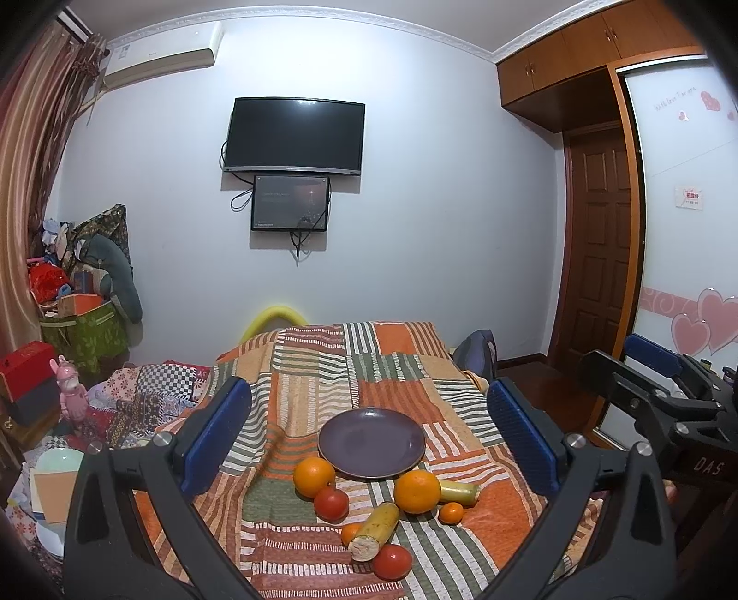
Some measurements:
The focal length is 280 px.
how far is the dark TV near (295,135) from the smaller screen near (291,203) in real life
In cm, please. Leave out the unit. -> 38
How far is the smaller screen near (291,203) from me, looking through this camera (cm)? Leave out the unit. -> 133
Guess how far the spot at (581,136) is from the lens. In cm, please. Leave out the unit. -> 154
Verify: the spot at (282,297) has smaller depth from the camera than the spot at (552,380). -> Yes
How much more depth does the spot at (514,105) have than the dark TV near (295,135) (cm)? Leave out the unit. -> 26
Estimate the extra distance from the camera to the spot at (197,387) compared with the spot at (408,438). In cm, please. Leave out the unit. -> 31
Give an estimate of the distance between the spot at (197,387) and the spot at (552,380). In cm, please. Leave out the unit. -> 234
